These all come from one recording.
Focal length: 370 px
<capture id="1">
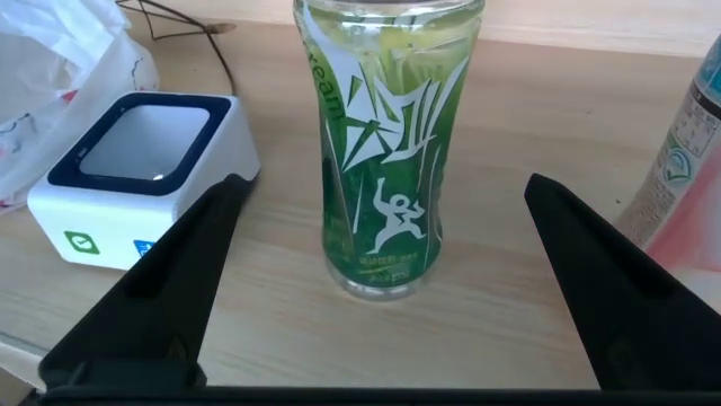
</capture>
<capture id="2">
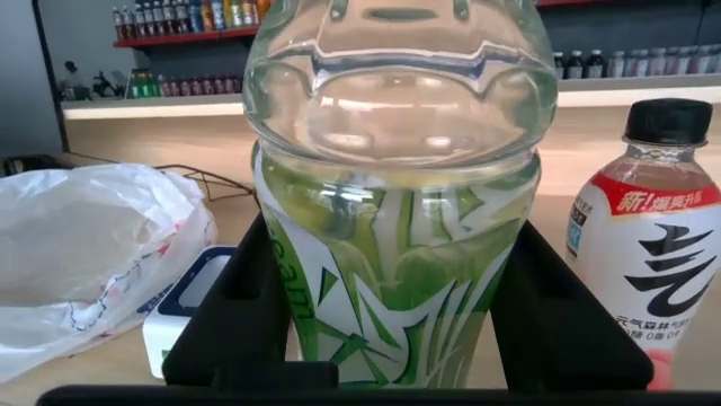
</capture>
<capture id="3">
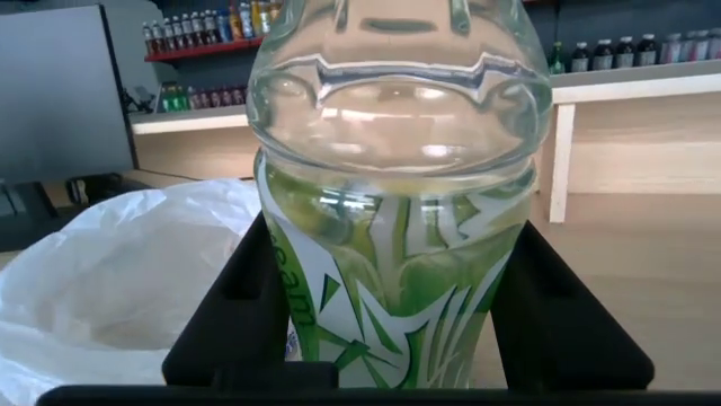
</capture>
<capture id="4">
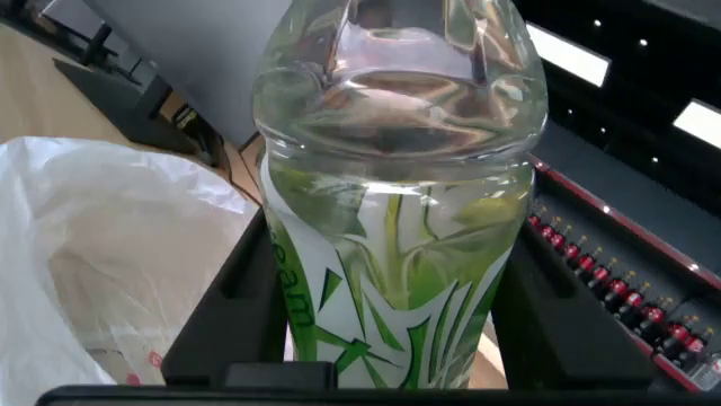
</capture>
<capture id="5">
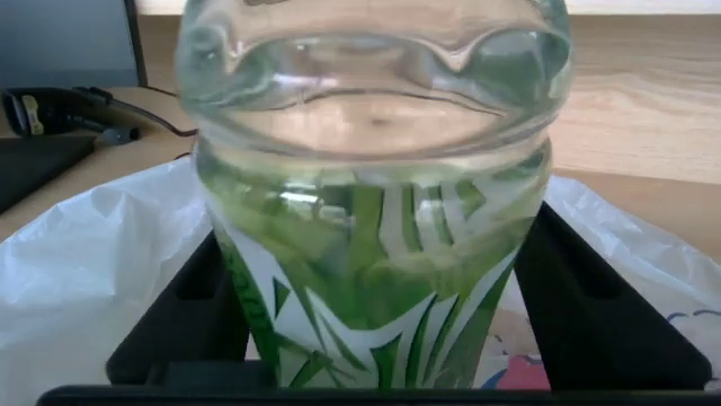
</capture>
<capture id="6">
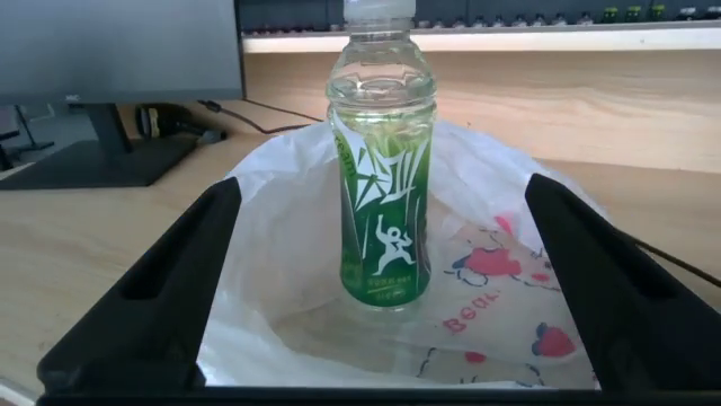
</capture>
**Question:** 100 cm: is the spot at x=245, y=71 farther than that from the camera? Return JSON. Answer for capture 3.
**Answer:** {"result": true}

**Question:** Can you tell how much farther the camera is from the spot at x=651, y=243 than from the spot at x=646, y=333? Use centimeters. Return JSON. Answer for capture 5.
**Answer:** {"result_cm": 11.1}

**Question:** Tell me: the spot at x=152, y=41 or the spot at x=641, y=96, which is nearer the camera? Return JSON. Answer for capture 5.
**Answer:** {"result": "spot at x=641, y=96"}

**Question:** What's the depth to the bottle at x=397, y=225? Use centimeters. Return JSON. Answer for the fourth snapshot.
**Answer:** {"result_cm": 7.3}

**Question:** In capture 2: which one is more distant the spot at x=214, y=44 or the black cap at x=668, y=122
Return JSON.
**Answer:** {"result": "spot at x=214, y=44"}

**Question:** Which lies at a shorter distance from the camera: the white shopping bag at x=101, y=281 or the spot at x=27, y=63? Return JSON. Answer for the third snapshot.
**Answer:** {"result": "white shopping bag at x=101, y=281"}

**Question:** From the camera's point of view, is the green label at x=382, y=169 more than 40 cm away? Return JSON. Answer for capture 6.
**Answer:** {"result": false}

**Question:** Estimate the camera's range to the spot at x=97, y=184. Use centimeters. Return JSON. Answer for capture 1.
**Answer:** {"result_cm": 21.4}

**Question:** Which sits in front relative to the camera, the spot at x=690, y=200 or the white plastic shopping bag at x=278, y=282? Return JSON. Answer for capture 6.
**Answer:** {"result": "white plastic shopping bag at x=278, y=282"}

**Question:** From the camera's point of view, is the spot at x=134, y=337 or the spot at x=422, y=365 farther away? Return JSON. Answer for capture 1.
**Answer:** {"result": "spot at x=422, y=365"}

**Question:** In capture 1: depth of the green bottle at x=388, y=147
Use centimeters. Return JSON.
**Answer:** {"result_cm": 14.0}

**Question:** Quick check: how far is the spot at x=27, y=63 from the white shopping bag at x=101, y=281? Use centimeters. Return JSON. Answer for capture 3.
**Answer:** {"result_cm": 51.8}

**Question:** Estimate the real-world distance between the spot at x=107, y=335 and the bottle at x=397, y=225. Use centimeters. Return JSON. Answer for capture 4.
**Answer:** {"result_cm": 34.0}

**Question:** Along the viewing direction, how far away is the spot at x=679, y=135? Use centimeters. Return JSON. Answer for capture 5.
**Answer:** {"result_cm": 36.9}

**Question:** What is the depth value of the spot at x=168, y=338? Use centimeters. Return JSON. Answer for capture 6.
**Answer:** {"result_cm": 7.3}

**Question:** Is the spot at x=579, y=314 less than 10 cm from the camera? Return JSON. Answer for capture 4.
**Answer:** {"result": true}

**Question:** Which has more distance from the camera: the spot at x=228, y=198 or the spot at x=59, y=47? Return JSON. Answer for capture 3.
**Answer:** {"result": "spot at x=59, y=47"}

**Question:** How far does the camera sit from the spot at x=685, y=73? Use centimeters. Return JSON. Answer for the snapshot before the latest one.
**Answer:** {"result_cm": 34.2}

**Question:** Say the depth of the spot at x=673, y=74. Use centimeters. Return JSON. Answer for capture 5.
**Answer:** {"result_cm": 34.5}

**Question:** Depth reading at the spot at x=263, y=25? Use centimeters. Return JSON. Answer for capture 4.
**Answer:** {"result_cm": 73.7}

